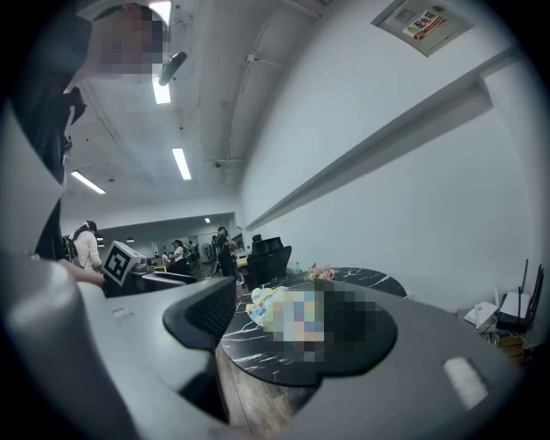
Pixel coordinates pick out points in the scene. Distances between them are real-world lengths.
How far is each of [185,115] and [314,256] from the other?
10.235 ft

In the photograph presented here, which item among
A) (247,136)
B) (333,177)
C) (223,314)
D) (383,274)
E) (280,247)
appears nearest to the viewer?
(223,314)

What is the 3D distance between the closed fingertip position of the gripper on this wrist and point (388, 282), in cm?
62.8

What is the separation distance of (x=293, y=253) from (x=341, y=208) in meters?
1.094

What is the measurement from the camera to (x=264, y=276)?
142.7 cm

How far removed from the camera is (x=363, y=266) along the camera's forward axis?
911mm

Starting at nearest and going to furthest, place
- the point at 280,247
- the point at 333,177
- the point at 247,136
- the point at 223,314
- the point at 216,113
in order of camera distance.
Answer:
the point at 223,314
the point at 333,177
the point at 280,247
the point at 216,113
the point at 247,136

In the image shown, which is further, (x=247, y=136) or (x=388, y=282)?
(x=247, y=136)

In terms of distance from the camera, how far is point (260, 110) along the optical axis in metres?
1.886

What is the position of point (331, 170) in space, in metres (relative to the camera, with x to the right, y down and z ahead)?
(0.468, -0.401, 1.065)

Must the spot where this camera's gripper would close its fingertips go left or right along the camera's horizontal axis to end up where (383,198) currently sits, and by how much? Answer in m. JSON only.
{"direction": "right", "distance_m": 0.725}

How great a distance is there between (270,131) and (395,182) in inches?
69.81

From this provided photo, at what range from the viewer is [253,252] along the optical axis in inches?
54.18

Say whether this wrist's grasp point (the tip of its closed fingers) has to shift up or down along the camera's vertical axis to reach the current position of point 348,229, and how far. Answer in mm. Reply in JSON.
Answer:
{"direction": "down", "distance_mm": 60}

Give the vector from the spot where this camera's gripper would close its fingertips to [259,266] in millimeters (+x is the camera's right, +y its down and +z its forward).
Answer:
(-193, 503, 1243)

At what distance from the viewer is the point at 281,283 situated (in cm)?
80.5

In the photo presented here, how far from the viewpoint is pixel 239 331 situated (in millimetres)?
365

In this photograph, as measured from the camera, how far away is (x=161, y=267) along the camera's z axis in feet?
10.473

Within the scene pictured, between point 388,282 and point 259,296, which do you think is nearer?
point 388,282

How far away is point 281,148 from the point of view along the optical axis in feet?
5.069

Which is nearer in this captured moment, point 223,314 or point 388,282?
point 223,314

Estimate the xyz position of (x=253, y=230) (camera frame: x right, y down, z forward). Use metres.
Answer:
(-0.693, 0.423, 3.629)

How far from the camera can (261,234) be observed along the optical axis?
10.241 feet

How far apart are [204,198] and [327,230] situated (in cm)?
405.5

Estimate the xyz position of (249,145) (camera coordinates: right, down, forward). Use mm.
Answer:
(-649, -1593, 2692)

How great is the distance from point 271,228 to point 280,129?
174.4 cm

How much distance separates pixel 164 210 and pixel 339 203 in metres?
4.695
